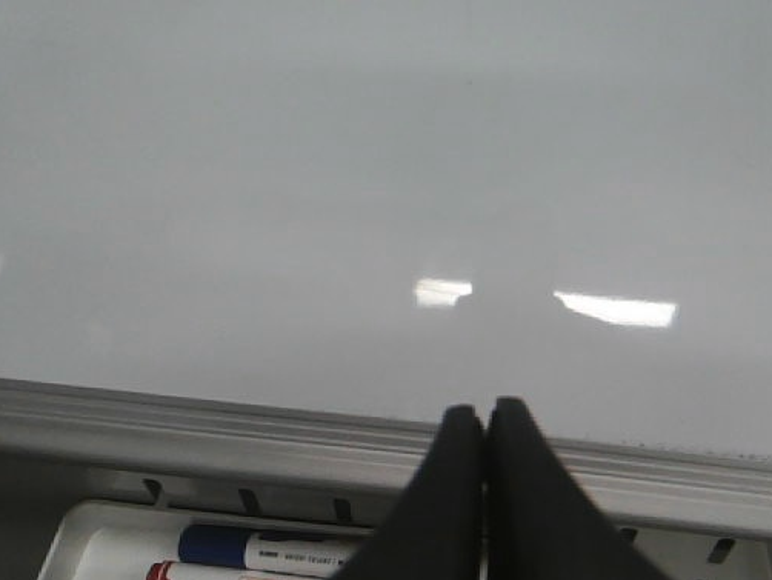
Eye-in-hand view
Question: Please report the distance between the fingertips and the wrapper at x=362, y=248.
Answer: not in the image

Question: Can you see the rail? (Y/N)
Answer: Y

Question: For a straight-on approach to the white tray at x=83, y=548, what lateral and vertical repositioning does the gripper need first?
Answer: 0.176 m left / 0.167 m down

